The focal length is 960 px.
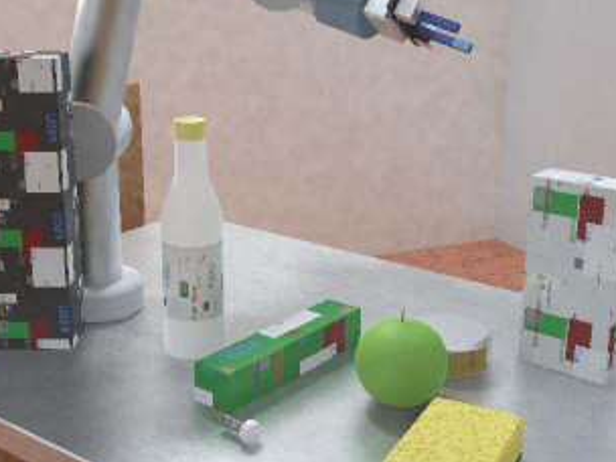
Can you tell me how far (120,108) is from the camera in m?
0.988

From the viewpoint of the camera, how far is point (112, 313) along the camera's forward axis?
3.319ft

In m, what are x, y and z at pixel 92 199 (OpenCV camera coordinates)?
(-0.225, -0.033, 0.991)

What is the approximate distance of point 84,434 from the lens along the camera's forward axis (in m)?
0.791

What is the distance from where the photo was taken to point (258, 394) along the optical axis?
0.853 m

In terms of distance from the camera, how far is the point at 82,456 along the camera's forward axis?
758mm

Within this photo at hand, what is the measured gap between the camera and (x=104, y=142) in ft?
3.145

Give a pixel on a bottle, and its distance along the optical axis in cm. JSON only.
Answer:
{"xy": [191, 250], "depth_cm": 89.8}

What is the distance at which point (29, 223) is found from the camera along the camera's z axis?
91.1 centimetres

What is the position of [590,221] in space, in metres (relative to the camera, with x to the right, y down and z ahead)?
(0.253, -0.008, 0.858)

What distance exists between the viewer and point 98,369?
90.8 cm
